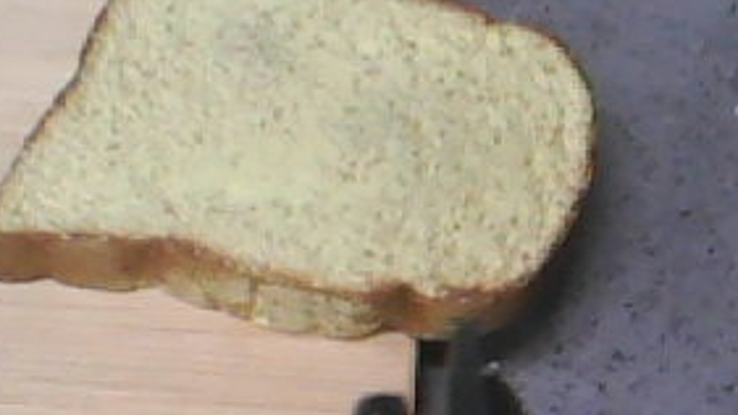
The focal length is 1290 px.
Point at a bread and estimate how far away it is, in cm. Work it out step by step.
Position in the image: (298, 151)
Endpoints: (55, 106), (578, 206)
Apparent size = sqrt((578 - 55)^2 + (206 - 106)^2) = 532 px
Physical size ≈ 13.8 cm
Depth = focal length * physical size / apparent size = 1290 * 13.8 / 532 = 33.5 cm
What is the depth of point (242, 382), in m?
0.305
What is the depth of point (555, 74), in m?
0.354
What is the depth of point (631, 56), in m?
0.407
